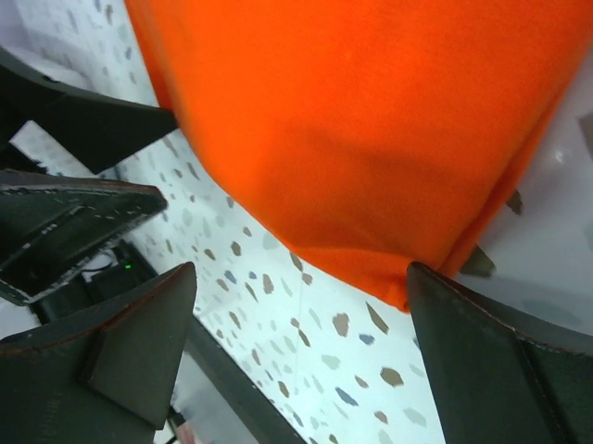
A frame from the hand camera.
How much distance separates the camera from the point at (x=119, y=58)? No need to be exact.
It's 12 in away.

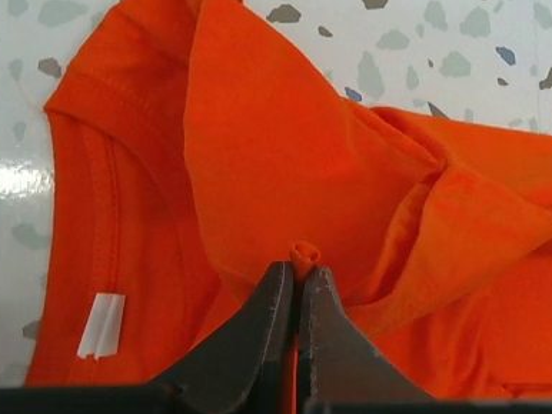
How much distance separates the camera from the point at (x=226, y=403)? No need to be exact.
It's 3 in away.

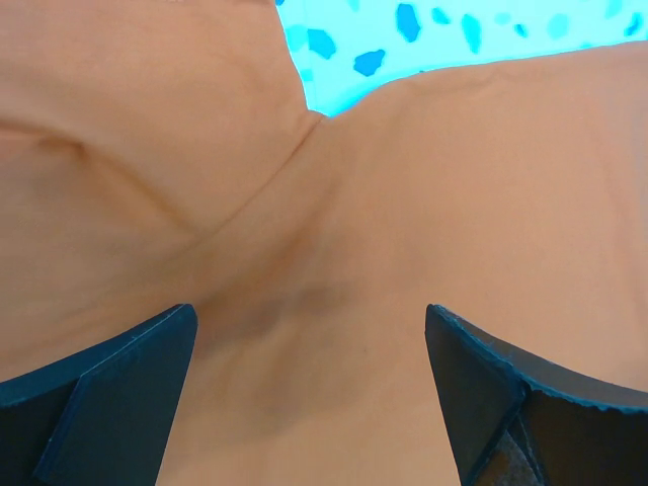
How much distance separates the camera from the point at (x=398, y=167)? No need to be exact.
It's 8 in away.

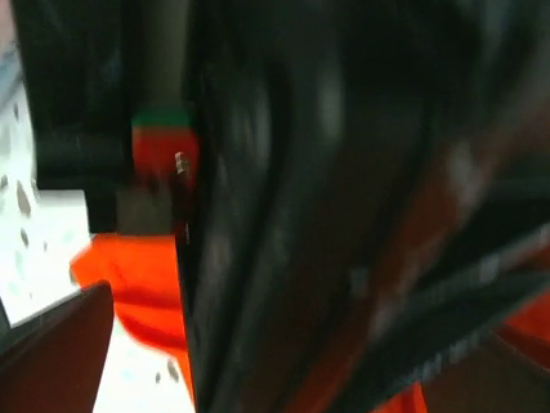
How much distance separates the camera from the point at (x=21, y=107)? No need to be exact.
It's 11 in away.

